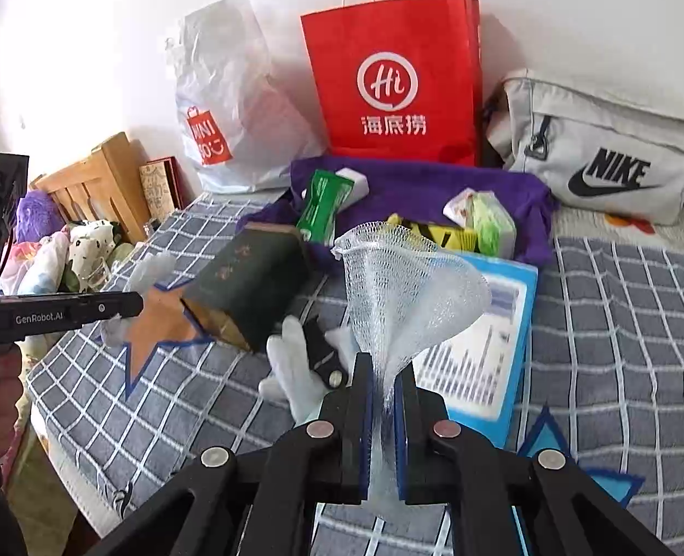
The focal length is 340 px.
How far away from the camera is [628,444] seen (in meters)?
0.157

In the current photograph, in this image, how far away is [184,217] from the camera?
1.796 ft

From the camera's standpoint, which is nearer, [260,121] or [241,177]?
[260,121]

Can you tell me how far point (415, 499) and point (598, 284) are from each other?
331mm

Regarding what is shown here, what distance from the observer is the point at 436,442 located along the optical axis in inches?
2.70

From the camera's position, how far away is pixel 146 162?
2.888ft

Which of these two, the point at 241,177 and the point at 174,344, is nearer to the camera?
the point at 174,344

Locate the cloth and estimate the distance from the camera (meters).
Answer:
[149,269], 0.231 meters

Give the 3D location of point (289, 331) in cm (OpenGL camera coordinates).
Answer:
(-4.5, -4.5, -28.2)

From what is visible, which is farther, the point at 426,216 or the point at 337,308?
the point at 426,216

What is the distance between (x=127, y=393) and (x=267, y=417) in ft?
0.590

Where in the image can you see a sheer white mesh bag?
[409, 282]

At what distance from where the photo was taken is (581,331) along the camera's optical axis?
0.810ft

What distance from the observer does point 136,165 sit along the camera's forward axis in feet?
2.834

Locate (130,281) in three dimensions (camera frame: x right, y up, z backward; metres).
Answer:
(-0.170, -0.003, -0.231)

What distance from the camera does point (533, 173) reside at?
38.2 centimetres

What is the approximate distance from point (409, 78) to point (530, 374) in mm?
378

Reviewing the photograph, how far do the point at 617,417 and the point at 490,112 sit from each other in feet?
1.454

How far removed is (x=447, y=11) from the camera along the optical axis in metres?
0.299
